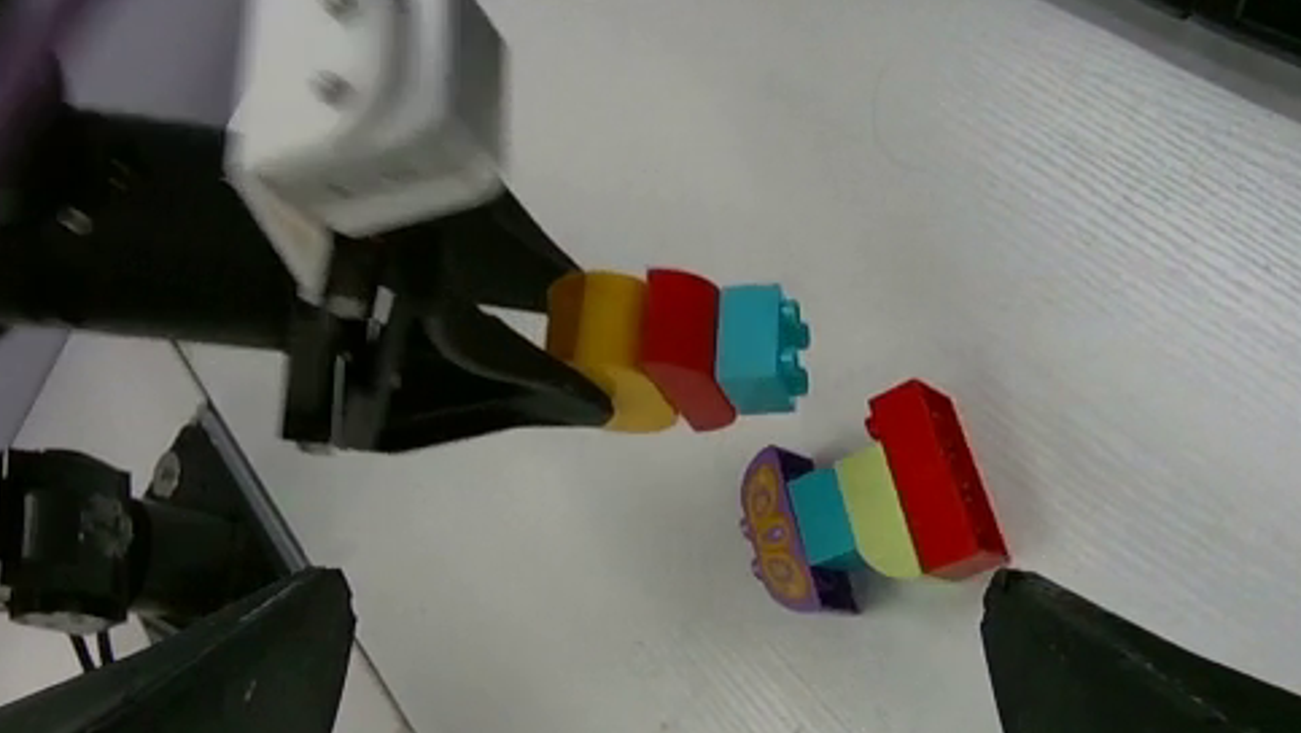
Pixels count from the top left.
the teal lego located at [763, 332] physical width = 25mm
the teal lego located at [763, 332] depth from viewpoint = 324mm
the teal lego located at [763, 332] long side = 40mm
